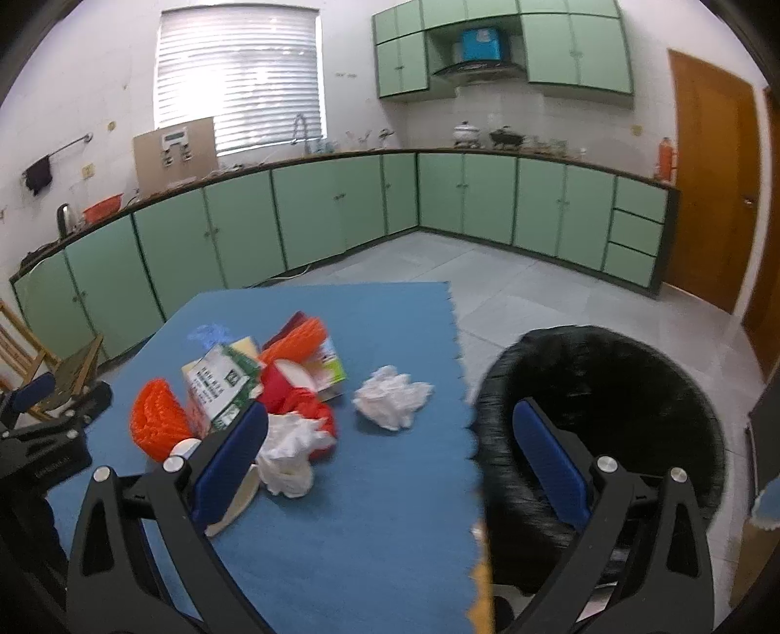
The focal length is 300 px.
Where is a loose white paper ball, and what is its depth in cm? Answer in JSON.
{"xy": [393, 398], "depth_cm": 28.1}
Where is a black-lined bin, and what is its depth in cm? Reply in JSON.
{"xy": [605, 415], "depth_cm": 36.2}
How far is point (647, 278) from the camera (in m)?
1.417
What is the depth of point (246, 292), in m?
0.579
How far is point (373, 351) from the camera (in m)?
0.393
